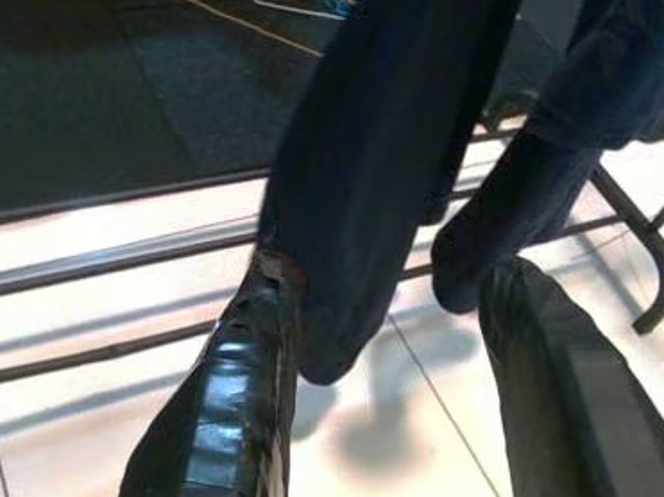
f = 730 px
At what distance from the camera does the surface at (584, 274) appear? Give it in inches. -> About 43.7in.
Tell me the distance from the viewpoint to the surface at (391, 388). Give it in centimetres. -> Maybe 90.9cm.
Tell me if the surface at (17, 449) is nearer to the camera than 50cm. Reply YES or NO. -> NO
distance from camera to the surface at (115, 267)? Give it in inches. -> The surface at (115, 267) sits about 32.9in away.
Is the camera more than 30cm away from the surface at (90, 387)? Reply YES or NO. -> YES
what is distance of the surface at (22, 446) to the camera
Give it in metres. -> Approximately 0.766m.
